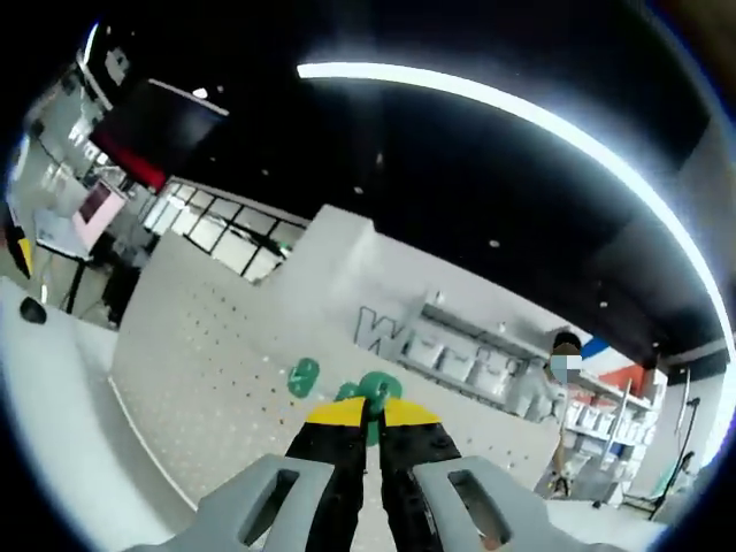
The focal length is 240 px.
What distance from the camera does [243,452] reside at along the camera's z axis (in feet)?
0.67

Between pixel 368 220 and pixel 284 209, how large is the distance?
1.72m

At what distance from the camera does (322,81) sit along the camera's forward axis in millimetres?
1459

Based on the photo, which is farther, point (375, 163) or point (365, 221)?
point (365, 221)

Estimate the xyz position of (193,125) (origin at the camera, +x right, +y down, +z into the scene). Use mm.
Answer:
(-552, -491, 476)

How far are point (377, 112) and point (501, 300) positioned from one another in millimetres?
2425

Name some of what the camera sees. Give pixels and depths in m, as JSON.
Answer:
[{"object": "green hook assembly", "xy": [377, 391], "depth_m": 0.117}, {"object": "pegboard mounting plate", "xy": [194, 345], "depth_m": 0.259}]

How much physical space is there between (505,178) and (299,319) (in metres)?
1.95

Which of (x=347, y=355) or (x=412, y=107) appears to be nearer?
(x=347, y=355)

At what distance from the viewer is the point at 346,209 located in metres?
3.04

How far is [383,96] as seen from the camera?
56.45 inches

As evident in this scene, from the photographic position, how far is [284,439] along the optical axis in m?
0.21

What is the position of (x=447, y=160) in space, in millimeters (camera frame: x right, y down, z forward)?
(612, -1007, 1727)

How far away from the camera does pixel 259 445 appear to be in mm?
208

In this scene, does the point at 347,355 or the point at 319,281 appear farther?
the point at 319,281

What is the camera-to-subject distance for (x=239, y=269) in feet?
12.07

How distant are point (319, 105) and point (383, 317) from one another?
7.674ft

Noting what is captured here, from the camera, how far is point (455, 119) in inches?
53.59
